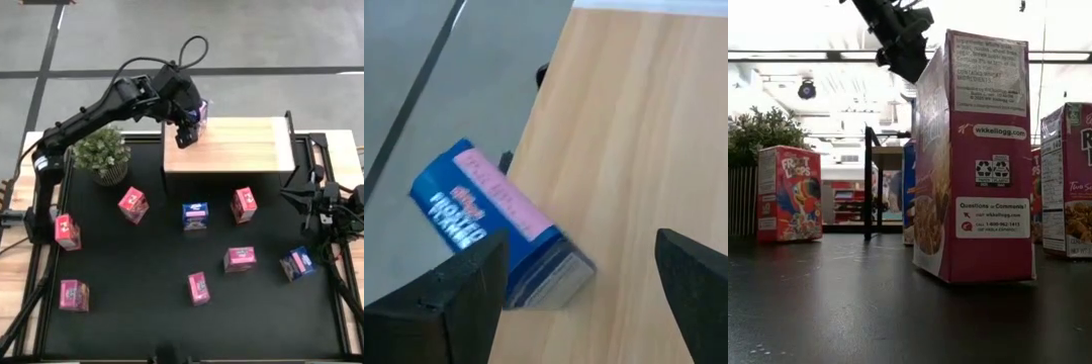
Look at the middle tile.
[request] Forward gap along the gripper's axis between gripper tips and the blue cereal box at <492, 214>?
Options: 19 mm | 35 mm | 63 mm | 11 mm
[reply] 35 mm
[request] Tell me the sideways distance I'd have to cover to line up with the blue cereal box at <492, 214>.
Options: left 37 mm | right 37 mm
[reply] left 37 mm
